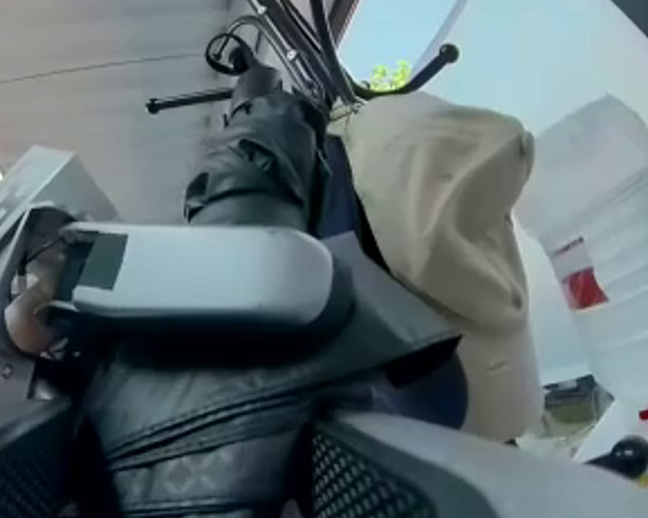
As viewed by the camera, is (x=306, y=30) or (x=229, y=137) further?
(x=306, y=30)

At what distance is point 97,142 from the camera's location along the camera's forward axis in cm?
187.0

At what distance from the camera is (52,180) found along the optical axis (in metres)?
0.111

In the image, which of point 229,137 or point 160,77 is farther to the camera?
point 160,77

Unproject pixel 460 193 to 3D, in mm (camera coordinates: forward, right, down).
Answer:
(199, 78, -35)

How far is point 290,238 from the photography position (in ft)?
0.328

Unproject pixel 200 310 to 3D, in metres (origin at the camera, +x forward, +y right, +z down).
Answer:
(0.091, -0.034, 0.015)

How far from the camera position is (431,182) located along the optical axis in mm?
204

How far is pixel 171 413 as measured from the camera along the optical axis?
8.7 centimetres

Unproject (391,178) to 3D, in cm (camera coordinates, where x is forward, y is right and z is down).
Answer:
(22.7, 4.5, -5.1)

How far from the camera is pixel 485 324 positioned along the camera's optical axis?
0.220 m

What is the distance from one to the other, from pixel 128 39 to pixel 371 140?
1844 mm

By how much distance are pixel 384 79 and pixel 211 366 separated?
5.591 feet

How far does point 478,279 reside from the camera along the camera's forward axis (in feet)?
0.687

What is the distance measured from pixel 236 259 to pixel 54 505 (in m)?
0.082

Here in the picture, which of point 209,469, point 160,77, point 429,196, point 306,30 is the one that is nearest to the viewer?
point 209,469

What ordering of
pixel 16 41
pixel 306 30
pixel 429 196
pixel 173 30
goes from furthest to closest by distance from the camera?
pixel 173 30 → pixel 16 41 → pixel 306 30 → pixel 429 196

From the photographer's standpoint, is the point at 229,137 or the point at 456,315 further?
the point at 456,315

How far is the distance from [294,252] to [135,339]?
5.8cm

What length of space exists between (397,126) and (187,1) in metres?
1.803

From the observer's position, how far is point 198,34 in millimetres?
1580

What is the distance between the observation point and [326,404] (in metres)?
0.106

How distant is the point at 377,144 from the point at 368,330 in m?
0.171
